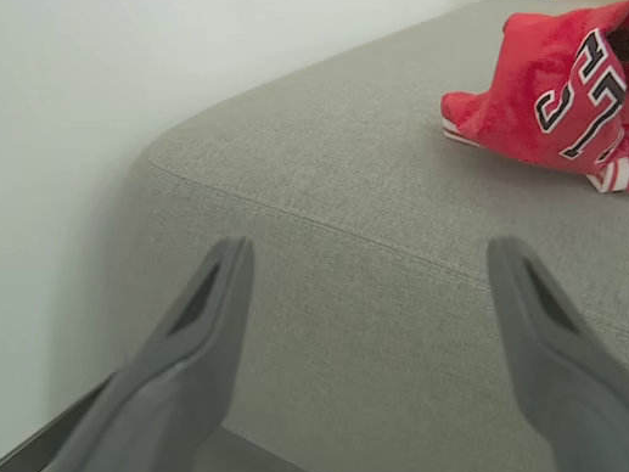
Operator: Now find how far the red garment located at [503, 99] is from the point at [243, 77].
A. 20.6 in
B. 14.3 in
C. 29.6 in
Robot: B.
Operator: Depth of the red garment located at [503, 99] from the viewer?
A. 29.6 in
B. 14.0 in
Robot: B.
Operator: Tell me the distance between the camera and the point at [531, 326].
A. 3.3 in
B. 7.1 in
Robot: A.
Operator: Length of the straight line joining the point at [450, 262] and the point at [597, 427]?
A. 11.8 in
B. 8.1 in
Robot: A.
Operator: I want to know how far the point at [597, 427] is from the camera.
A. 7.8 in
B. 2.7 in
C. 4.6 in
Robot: B.
